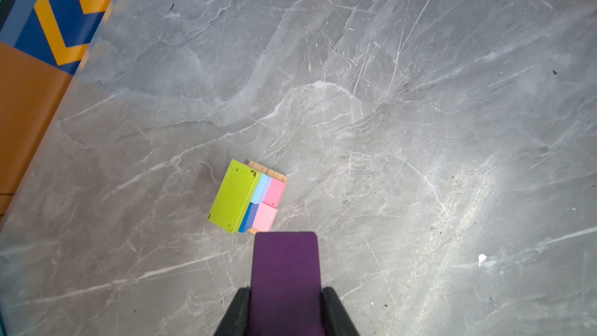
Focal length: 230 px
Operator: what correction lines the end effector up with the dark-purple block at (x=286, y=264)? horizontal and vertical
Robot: It needs 0.0 inches right and 0.5 inches up.
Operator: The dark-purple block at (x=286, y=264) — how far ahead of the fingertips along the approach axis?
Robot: The dark-purple block at (x=286, y=264) is 0.3 inches ahead.
